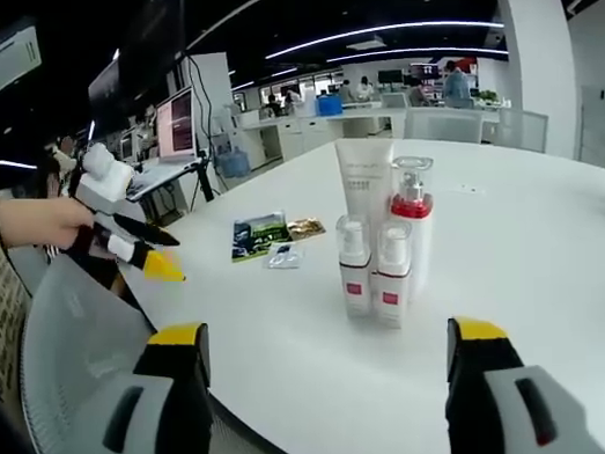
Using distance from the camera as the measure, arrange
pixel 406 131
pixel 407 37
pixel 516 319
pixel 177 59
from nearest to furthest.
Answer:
pixel 516 319, pixel 177 59, pixel 406 131, pixel 407 37

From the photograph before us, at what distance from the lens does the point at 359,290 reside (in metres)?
0.23

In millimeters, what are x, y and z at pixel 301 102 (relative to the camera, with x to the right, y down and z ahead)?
(-45, -1616, 2886)

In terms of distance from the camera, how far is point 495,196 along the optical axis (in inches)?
16.47

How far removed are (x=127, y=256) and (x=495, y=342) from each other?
0.32 meters

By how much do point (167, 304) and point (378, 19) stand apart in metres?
5.04

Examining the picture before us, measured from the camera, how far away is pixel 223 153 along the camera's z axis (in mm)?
3638

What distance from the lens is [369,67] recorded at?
465.2 cm

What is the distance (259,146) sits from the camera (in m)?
3.82

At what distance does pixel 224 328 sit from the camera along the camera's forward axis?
0.936 ft

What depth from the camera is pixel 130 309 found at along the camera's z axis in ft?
1.01

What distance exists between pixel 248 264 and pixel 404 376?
296 mm

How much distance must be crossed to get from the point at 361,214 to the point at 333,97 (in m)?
2.99

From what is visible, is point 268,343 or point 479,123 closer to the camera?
point 268,343

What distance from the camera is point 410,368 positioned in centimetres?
18.8

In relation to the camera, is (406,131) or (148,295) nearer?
(148,295)

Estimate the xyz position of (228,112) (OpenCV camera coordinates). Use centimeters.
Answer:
(-128.6, -188.6, 364.9)

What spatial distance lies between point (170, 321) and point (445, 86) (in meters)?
4.37

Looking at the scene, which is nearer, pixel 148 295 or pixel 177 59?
pixel 148 295

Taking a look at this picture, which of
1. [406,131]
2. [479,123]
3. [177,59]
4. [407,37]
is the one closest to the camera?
[177,59]

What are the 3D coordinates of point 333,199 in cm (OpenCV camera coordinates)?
(7.2, -6.3, 56.2)

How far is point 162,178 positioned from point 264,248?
42.1cm

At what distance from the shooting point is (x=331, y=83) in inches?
194.58
